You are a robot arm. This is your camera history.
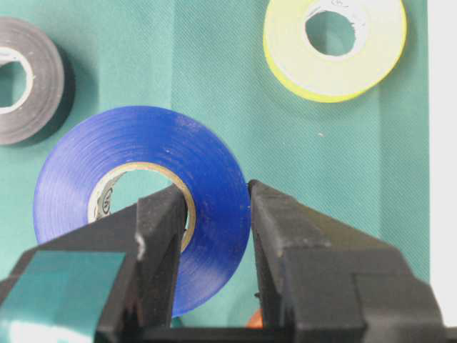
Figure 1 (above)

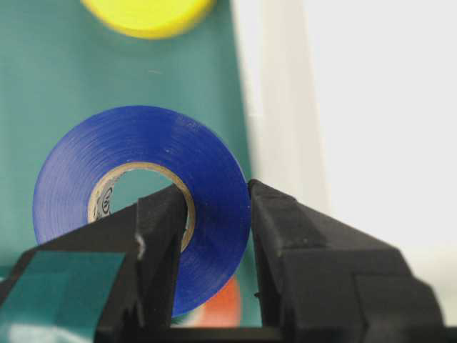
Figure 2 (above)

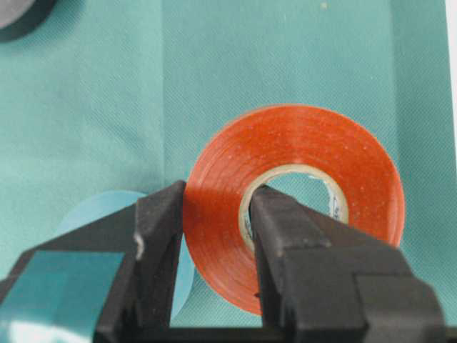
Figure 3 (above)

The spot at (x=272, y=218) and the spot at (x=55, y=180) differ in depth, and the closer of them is the spot at (x=272, y=218).
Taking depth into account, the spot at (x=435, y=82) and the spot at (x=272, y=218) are 16.8 cm apart.
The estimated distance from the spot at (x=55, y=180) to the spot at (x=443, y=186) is 20.1 cm.
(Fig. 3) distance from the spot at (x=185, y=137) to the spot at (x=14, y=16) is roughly 10.4 cm
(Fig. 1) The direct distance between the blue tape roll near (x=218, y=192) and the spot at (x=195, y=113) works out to 12.5 cm.
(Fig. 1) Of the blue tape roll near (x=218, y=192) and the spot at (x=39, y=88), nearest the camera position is the blue tape roll near (x=218, y=192).
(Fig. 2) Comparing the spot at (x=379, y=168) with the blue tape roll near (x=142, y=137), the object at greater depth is the spot at (x=379, y=168).
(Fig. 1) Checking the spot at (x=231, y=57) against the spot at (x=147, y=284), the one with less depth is the spot at (x=147, y=284).
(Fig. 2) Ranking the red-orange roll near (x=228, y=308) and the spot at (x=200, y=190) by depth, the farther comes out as the red-orange roll near (x=228, y=308).
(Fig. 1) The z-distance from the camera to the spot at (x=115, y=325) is 7.6 cm.
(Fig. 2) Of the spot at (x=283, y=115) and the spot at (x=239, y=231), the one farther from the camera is the spot at (x=283, y=115).
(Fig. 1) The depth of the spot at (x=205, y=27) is 26.3 cm.
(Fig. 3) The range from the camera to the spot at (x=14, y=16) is 23.2 cm.
